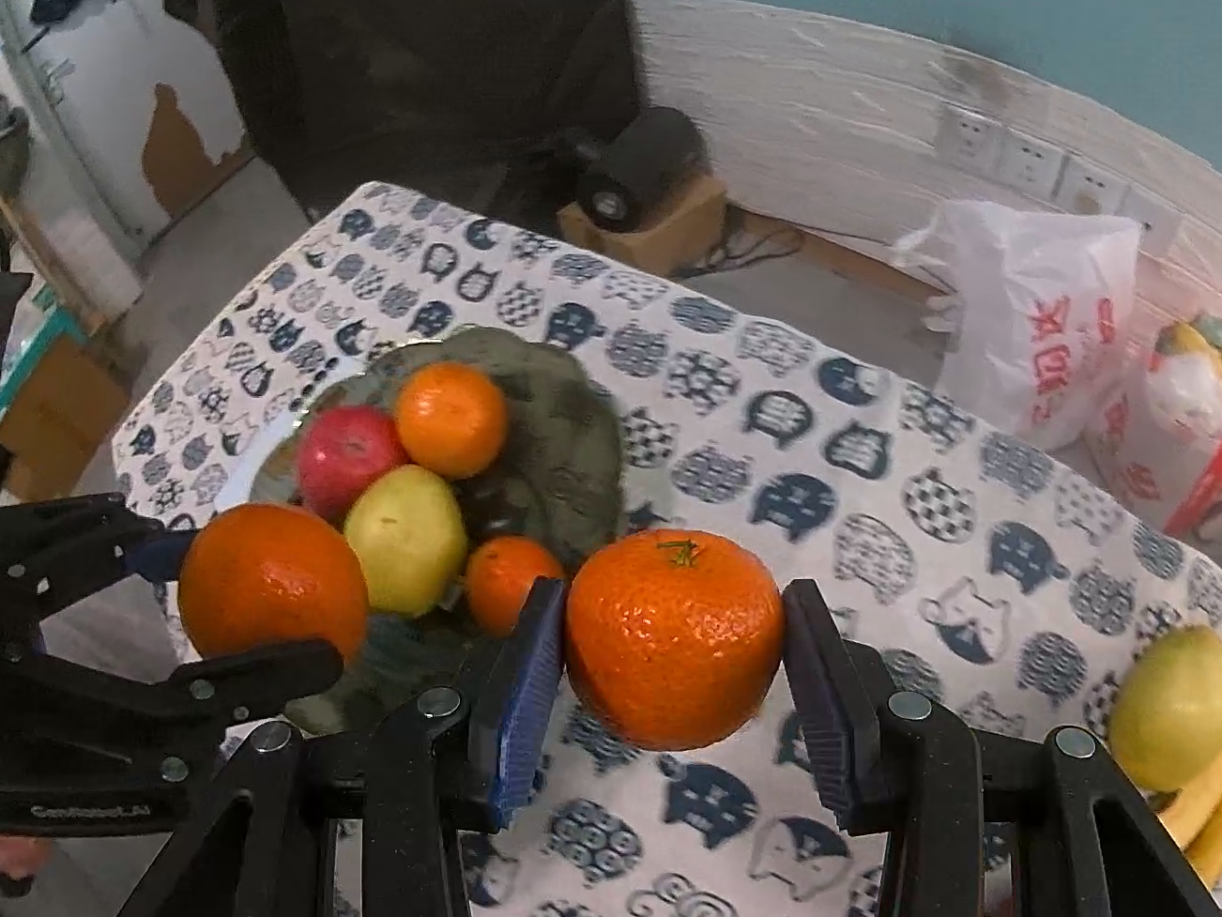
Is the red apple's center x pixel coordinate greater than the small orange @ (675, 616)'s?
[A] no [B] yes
A
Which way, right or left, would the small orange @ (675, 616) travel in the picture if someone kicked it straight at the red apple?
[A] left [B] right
A
